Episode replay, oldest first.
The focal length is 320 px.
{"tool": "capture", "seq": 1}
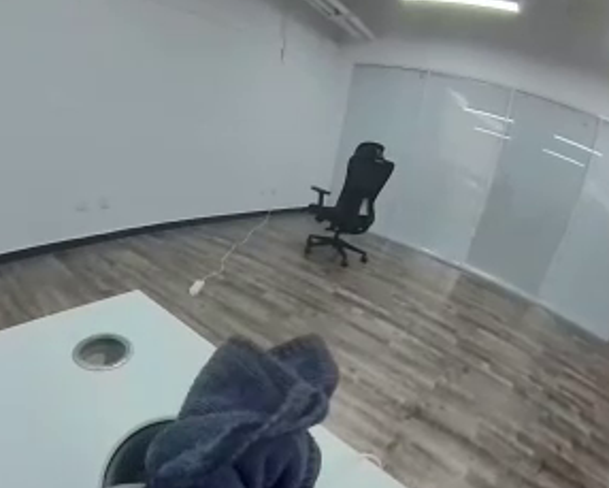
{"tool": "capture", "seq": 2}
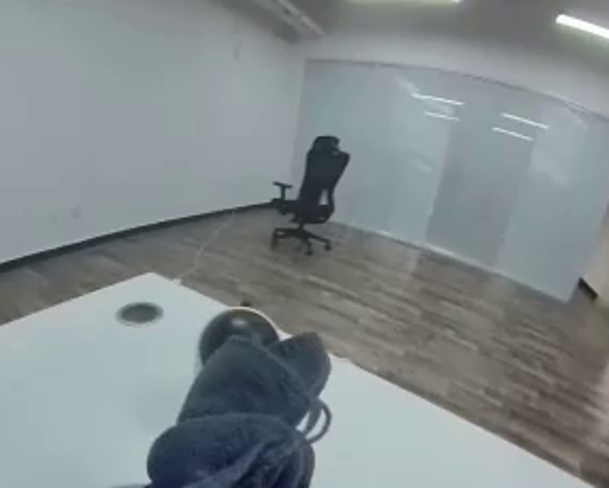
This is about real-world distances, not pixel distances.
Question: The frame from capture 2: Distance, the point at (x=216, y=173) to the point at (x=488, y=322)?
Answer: 3.10 meters

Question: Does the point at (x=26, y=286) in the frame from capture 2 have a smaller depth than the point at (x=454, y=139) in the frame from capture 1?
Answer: Yep

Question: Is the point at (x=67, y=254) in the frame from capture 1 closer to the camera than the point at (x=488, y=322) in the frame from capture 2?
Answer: Yep

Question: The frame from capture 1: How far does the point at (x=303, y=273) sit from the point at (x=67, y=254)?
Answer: 1.89 meters

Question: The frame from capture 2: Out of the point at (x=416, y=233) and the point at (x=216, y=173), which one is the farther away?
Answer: The point at (x=416, y=233)

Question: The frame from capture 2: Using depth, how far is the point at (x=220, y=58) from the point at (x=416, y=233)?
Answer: 3.09 meters

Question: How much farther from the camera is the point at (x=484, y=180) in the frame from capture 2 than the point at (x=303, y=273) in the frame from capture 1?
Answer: 1.36 meters

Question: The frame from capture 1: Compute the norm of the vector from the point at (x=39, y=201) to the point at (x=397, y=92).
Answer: 4.14 meters

